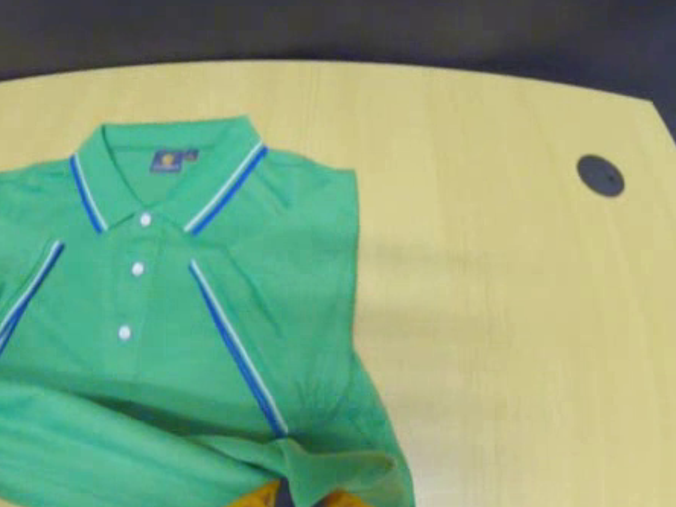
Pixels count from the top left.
Q: Depth to the surface at (226,29), please. I need it in inches. Leave out the unit.
A: 17.9
Q: How far back from the lens is the surface at (184,98), in inches? Leave out the unit.
A: 18.5
Q: The surface at (200,318) vs the surface at (427,34): is the first one farther from the camera?
A: no
